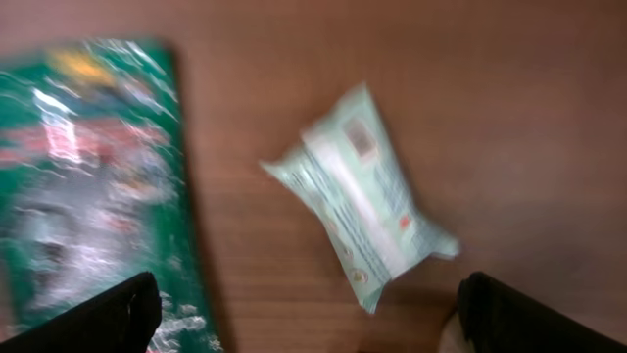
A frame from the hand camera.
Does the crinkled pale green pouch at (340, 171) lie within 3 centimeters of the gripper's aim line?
Yes
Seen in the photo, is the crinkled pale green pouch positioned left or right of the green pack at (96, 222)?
right
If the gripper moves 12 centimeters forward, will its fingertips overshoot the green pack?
Yes
